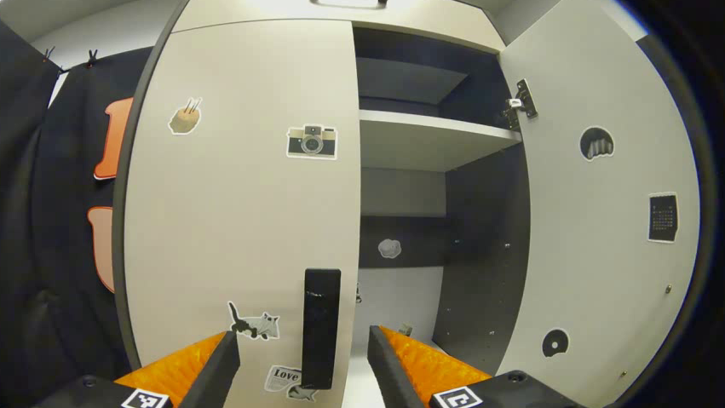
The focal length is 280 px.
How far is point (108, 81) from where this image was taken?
1.919 feet

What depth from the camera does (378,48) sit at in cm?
38.1

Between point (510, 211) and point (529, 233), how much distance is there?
0.205ft

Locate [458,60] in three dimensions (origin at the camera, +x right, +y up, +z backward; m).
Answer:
(0.189, 0.284, -0.404)

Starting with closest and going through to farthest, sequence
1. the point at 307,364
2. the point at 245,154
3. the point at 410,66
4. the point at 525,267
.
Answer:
the point at 307,364 < the point at 245,154 < the point at 525,267 < the point at 410,66

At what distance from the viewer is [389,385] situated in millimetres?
99

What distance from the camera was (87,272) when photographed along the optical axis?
54.2 cm

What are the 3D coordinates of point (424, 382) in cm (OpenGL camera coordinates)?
(3.2, -8.4, -9.2)

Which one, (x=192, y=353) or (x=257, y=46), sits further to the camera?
(x=257, y=46)

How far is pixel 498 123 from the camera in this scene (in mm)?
401

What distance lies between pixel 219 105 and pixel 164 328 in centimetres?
30.0

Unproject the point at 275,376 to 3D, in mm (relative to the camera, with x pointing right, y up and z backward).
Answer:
(-83, -220, -236)

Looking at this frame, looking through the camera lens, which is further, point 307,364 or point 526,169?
point 526,169

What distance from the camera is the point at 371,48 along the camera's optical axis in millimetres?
381

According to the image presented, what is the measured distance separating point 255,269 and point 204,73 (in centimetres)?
26.7

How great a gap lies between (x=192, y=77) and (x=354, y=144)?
21.7cm

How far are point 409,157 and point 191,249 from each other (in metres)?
0.41

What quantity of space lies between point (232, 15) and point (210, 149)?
9.59 inches

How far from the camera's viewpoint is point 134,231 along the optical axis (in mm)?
221

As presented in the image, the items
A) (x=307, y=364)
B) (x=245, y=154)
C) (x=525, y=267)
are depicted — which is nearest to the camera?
(x=307, y=364)

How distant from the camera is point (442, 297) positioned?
598 millimetres

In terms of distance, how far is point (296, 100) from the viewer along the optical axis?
0.875 feet

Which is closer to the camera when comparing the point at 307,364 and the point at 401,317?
the point at 307,364
